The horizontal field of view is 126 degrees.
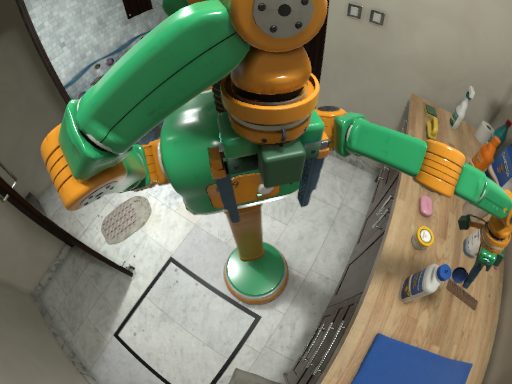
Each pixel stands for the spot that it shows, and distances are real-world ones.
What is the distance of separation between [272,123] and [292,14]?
0.067 metres

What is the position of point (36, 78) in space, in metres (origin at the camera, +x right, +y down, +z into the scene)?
(-2.245, -1.161, 1.423)

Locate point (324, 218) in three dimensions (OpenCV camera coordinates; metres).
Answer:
(0.522, 0.202, 1.719)

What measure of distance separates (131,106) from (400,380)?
2.592 feet

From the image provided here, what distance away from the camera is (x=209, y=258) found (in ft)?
5.212

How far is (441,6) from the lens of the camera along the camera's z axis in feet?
2.210

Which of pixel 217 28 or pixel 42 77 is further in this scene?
pixel 42 77

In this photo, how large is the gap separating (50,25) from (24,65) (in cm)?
113.3

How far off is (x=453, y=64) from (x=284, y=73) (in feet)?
5.009

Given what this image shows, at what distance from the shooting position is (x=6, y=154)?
1416mm

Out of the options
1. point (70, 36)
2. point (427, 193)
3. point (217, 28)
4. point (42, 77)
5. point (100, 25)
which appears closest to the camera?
point (217, 28)

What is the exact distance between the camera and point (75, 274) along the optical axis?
1.499m

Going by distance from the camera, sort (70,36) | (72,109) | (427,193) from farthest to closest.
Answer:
1. (70,36)
2. (427,193)
3. (72,109)

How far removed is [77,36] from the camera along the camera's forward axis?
3.209 feet

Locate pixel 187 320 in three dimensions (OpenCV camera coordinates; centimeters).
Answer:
(-45.5, 85.3, 134.4)

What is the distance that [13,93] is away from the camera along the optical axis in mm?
1252

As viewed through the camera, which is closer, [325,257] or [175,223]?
[325,257]

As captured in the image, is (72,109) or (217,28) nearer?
(217,28)

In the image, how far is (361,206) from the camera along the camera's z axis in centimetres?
175.7

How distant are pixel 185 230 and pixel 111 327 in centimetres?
97.6

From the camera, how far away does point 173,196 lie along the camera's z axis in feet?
6.216

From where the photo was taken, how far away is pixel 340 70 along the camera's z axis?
1.393 meters

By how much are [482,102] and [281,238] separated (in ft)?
5.580
